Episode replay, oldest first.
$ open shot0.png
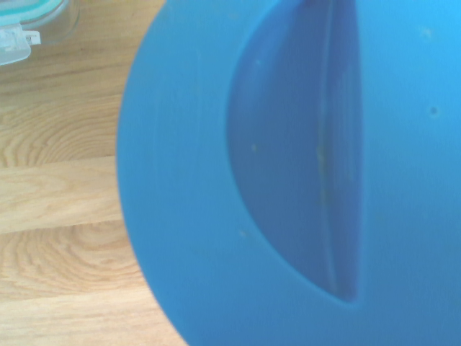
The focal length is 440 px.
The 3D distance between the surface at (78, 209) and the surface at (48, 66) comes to 121mm.
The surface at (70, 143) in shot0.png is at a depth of 346mm.
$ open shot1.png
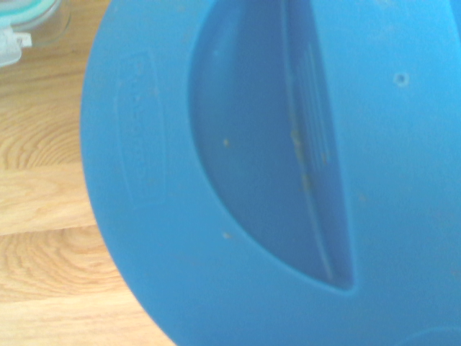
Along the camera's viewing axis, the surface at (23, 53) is 360mm out.
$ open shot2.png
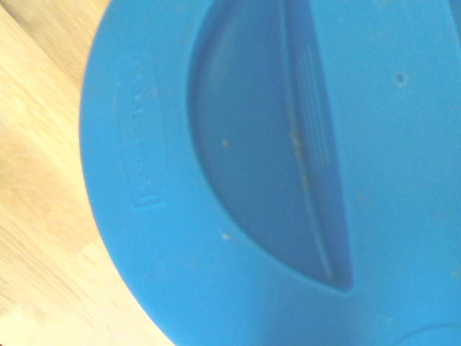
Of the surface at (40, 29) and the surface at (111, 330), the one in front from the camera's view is the surface at (40, 29).
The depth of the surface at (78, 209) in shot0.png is 334mm.
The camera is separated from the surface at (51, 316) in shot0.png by 318mm.
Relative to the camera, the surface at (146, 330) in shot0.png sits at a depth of 315mm.
